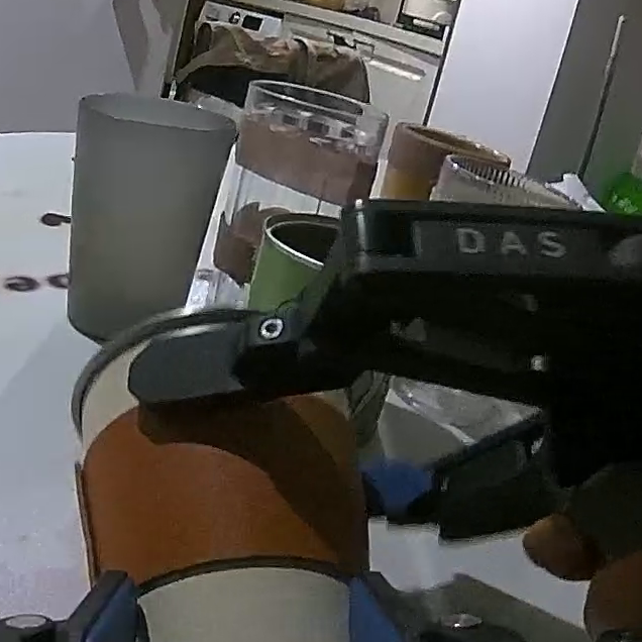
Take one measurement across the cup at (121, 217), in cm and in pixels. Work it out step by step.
Real size ~ 6.2 cm
Opposite edges: (72, 214), (208, 224)
Size in the image = sqrt((208 - 72)**2 + (224 - 214)**2) = 136 px
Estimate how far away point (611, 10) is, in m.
1.595
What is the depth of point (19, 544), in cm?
23.3
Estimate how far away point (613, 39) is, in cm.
165.4
